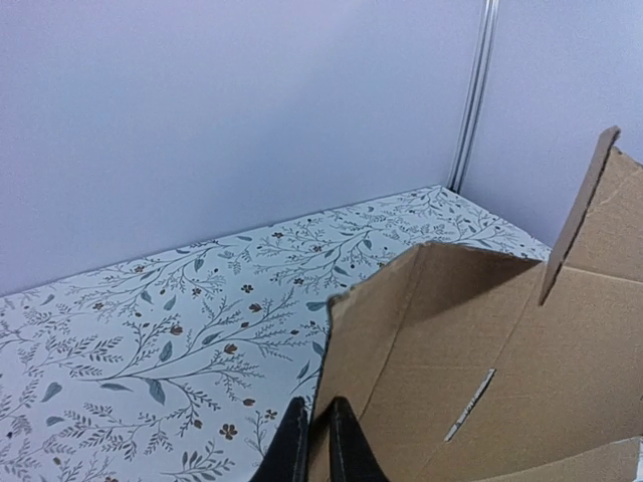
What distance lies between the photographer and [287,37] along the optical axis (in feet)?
1.512

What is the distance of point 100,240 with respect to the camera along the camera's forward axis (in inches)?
17.56

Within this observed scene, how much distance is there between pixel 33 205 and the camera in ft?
1.178

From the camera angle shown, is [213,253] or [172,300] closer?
[172,300]

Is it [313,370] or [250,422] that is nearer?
[250,422]

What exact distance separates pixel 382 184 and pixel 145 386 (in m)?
0.602

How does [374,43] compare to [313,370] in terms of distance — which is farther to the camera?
[374,43]

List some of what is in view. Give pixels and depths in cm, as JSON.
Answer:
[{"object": "plain lavender wall", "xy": [221, 111], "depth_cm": 46.6}, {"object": "paper box", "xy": [483, 342], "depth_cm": 13.9}, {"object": "metal post", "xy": [473, 95], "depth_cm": 75.7}]

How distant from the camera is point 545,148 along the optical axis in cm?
65.3

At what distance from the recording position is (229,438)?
27.8 cm

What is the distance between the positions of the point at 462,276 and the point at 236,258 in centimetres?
43.5

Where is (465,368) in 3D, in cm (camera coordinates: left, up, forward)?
(-7.0, -6.3, 14.5)

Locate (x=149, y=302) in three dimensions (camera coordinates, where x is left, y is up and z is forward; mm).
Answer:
(227, -90, 416)

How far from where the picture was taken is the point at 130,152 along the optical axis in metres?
0.416

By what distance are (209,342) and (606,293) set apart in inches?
14.97

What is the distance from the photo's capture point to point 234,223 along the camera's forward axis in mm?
575

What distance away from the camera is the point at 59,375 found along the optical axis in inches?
11.57

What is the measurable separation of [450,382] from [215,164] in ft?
1.497
